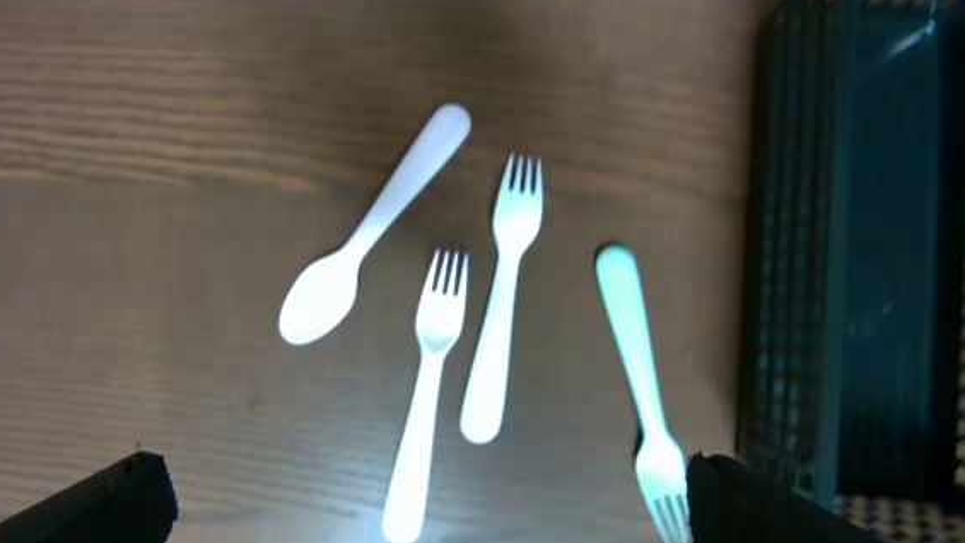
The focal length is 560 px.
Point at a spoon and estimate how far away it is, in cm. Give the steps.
Pixel: (318, 304)
Opposite edges: (288, 340), (463, 108)
Size in pixels = sqrt((463 - 288)^2 + (340 - 108)^2) = 291 px
Real size: about 16.3 cm
Distance from the camera = focal length * real size / size in pixels = 560 * 16.3 / 291 = 31.4 cm
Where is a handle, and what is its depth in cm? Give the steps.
Pixel: (439, 140)
Opposite edges: (351, 249), (464, 108)
Size in pixels = sqrt((464 - 351)^2 + (249 - 108)^2) = 181 px
Real size: about 10.3 cm
Distance from the camera = focal length * real size / size in pixels = 560 * 10.3 / 181 = 31.9 cm
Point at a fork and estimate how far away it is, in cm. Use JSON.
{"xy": [660, 461], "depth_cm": 30.1}
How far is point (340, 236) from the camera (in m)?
0.314
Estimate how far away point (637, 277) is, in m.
0.309
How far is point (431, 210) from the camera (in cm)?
31.4
